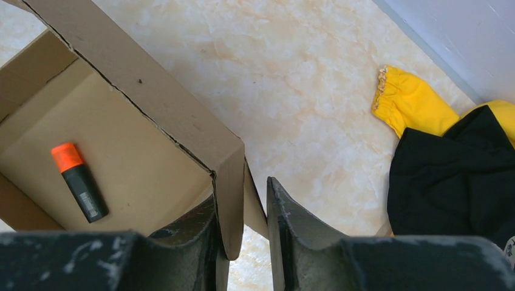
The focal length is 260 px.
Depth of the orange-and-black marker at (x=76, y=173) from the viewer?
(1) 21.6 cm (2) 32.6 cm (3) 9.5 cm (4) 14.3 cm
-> 2
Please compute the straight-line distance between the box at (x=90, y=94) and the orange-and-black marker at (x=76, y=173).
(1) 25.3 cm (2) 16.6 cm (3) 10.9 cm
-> 3
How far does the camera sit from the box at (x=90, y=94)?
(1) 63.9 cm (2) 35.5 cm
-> 2
